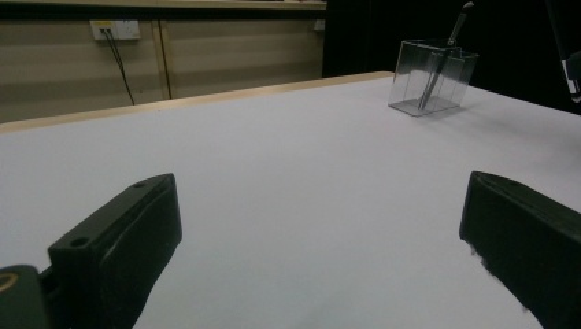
Operator: Judge whether the surface at column 317, row 32 lies more than 100 cm away from the camera. Yes or no?
Robot: Yes.
Operator: What's the length of the vector from the surface at column 317, row 32 to the surface at column 236, row 88? No need to be exact.
Robot: About 63 cm.
Operator: I need to know which of the surface at column 554, row 280 and the surface at column 43, row 130 is farther from the camera.
Robot: The surface at column 43, row 130.
Operator: Tell me the distance between the camera and the surface at column 236, row 88. No need to be exact.
Robot: About 171 cm.
